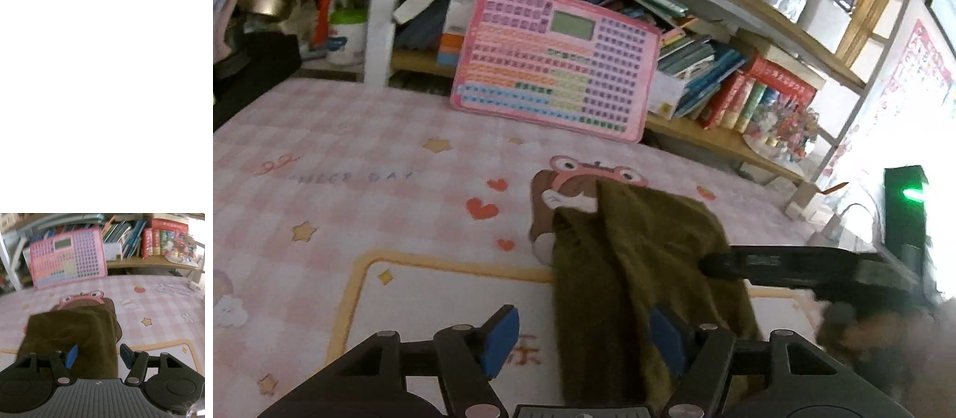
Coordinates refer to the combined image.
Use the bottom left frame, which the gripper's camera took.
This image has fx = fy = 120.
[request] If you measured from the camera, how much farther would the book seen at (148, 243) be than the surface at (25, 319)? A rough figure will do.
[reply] 0.09 meters.
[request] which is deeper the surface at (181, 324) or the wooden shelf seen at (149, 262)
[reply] the wooden shelf seen at (149, 262)
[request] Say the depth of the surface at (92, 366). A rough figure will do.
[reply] I'd estimate 0.13 meters.
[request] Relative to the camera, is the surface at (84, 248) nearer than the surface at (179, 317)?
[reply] No
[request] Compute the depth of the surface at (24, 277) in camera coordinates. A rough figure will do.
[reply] Close to 0.50 meters.
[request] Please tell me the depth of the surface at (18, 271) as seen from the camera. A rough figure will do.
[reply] It's 0.47 meters away.
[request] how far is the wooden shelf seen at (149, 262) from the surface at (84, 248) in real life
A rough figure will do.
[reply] It's about 0.27 meters.
